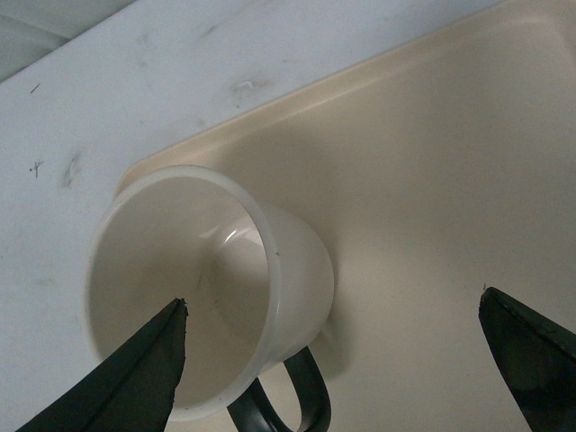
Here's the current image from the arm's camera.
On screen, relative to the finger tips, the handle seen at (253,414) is lower.
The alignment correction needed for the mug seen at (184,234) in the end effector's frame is 6.8 centimetres left and 4.0 centimetres down.
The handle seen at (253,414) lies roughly 5.8 centimetres from the fingertips.
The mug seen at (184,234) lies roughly 12.6 centimetres from the fingertips.
